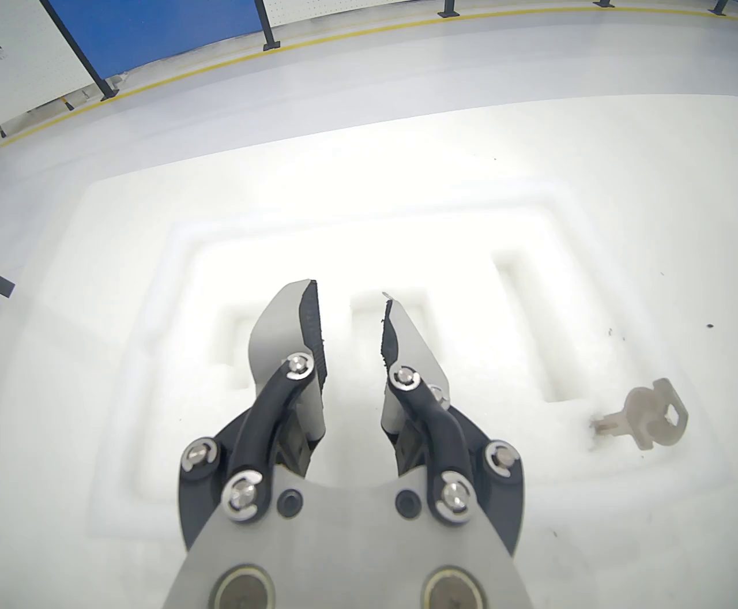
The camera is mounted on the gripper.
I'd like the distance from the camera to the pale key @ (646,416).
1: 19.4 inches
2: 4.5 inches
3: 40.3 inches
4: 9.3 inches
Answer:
2
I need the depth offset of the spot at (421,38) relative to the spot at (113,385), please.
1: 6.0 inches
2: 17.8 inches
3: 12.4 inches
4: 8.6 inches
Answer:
3
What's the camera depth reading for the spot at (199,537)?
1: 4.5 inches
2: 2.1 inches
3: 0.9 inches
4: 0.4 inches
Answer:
2
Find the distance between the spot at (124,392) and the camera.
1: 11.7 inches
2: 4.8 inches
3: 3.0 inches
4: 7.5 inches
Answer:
4
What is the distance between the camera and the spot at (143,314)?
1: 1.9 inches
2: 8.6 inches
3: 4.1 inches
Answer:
2
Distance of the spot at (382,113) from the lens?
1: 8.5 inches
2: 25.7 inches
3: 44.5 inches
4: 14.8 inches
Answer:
4
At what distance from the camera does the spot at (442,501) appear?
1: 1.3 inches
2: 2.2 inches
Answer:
2
